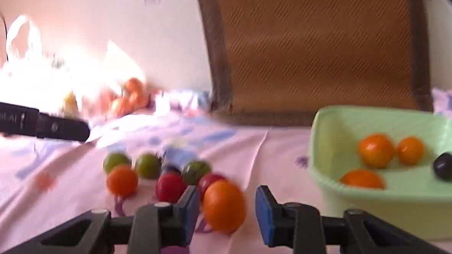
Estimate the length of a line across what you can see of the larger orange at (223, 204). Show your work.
Actual size ≈ 4.0 cm
Edge pixels: (222, 234), (225, 179)
Size in the image = √((225 − 222)² + (234 − 179)²) = 55 px
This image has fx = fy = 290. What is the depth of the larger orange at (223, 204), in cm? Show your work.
Distance = focal length × actual size ÷ size in the image = 290 × 4.0 ÷ 55 = 21.1 cm
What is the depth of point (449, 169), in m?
0.210
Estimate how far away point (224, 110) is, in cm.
47.7
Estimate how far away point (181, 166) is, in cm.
30.3
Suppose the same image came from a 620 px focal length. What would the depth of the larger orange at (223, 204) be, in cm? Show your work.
Distance = focal length × actual size ÷ size in the image = 620 × 4.0 ÷ 55 = 45.1 cm
